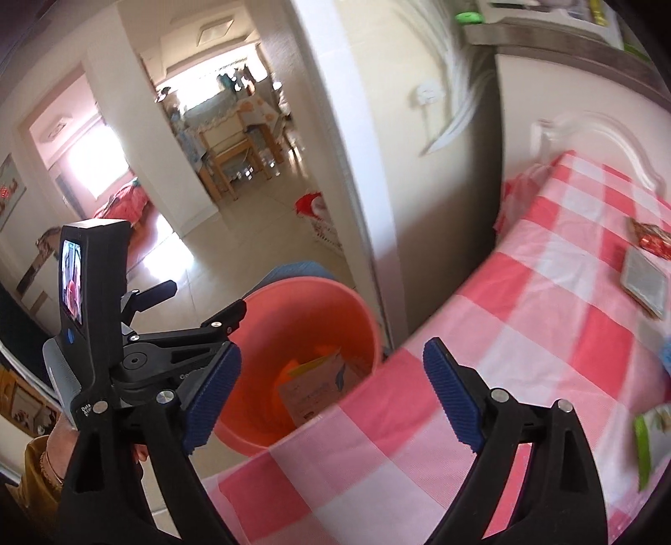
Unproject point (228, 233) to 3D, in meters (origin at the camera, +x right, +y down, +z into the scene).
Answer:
(-0.708, -0.273, 1.647)

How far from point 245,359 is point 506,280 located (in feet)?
1.10

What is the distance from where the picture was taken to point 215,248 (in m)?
1.57

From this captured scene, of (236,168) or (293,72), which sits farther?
(236,168)

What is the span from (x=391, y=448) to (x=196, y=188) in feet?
7.40

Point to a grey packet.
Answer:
(645, 285)

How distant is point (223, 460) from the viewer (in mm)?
649

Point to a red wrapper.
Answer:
(650,239)

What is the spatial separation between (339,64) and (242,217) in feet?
5.50

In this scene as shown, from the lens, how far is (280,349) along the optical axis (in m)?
0.40

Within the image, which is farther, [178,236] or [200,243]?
[178,236]

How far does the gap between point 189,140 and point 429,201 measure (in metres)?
2.06

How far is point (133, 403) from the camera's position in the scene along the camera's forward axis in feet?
0.32

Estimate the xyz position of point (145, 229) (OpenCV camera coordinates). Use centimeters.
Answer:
(-234.8, -55.1, 259.0)

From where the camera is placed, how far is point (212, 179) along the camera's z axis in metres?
2.02

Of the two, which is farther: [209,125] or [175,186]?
[175,186]

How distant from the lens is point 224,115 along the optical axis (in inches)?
62.34

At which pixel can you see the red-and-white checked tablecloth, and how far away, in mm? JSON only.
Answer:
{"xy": [524, 318], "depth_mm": 137}

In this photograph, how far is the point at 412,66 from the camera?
0.29 meters

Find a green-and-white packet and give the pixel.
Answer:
[654,440]

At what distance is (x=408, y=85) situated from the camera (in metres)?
0.31
